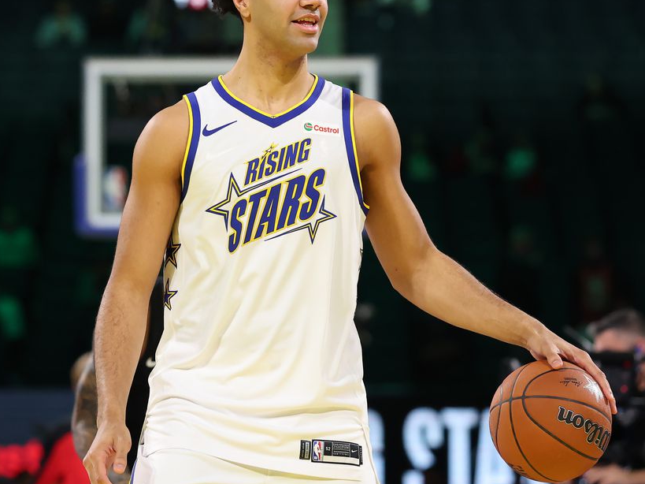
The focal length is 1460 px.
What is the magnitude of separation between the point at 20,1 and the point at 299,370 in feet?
63.8

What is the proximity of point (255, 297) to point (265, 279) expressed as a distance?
49 millimetres

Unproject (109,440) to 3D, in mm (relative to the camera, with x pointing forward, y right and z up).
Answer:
(3211, -469, -437)

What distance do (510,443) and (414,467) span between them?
849 centimetres

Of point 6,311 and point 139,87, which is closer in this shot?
point 139,87

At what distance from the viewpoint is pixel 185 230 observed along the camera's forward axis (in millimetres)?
3420

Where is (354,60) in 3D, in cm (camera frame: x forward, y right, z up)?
(850, 18, 106)

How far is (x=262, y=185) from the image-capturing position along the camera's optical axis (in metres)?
3.39

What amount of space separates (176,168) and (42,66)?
17.3 meters

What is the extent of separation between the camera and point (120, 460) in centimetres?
320

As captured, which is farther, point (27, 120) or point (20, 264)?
point (27, 120)

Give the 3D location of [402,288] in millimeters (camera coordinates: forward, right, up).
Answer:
(3636, 200, -115)

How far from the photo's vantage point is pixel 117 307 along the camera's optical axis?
3.38 metres

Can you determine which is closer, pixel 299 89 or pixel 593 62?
pixel 299 89

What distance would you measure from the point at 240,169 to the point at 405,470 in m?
8.81

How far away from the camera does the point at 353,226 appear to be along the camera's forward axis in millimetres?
3442

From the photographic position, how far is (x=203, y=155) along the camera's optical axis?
134 inches

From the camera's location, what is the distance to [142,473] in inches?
129

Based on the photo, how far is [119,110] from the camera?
8836mm

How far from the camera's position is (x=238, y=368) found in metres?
3.30

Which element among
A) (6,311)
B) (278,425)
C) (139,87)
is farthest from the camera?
(6,311)

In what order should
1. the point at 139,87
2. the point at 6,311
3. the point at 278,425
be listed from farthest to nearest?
1. the point at 6,311
2. the point at 139,87
3. the point at 278,425

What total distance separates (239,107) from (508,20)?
60.4ft
